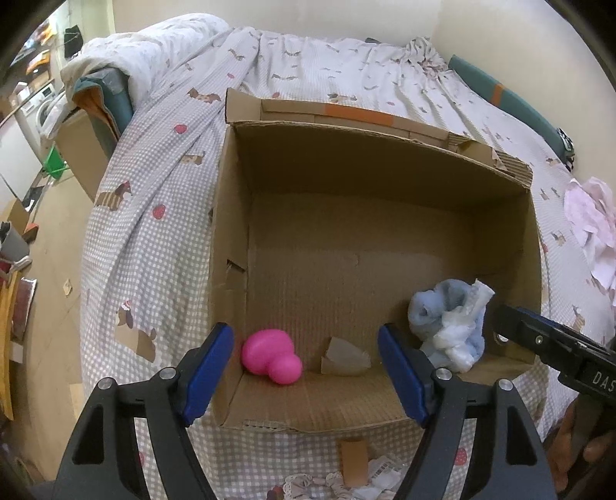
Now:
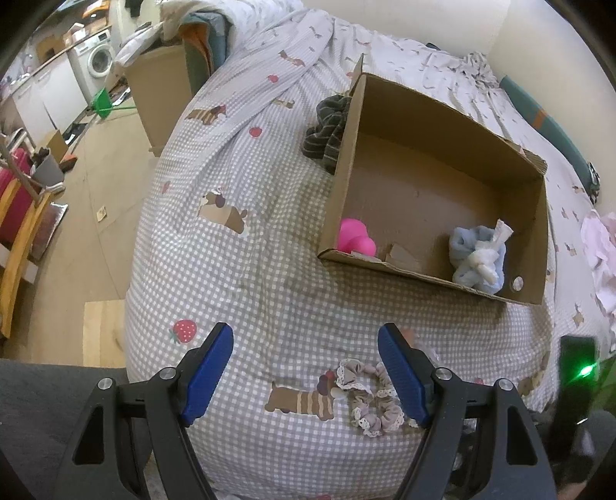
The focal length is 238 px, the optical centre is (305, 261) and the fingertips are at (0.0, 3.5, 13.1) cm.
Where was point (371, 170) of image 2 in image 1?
[288, 246]
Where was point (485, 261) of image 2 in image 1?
[455, 344]
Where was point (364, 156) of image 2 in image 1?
[273, 229]
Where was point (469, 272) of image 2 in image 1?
[436, 355]
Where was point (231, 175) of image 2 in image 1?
[135, 285]
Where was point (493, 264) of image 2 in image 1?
[466, 344]
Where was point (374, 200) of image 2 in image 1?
[296, 288]
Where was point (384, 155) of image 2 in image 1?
[302, 219]
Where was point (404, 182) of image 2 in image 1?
[336, 248]
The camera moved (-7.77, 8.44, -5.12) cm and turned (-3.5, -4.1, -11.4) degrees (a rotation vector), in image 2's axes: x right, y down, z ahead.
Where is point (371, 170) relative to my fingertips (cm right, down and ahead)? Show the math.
Match in image 1: (288, 246)
Lens distortion: too large to triangulate
Estimated depth ≈ 27.5 cm
Right of the camera ≈ 8.3 cm
Down from the camera ≈ -11.4 cm
Offset = (right, down, depth) − fingertips = (8.3, -11.4, 27.5) − (0.0, 3.5, 13.1) = (8.3, -14.9, 14.4) cm
Would closing now pinch that exact spot? no
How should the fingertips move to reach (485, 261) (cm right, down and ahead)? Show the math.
Match in image 1: (455, 344)
Lens distortion: too large to triangulate
Estimated depth ≈ 20.9 cm
Right of the camera ≈ 20.0 cm
Down from the camera ≈ -0.1 cm
Offset = (right, down, depth) − fingertips = (20.0, -0.1, 20.9) − (0.0, 3.5, 13.1) = (20.0, -3.6, 7.8) cm
Would closing now pinch that exact spot? no
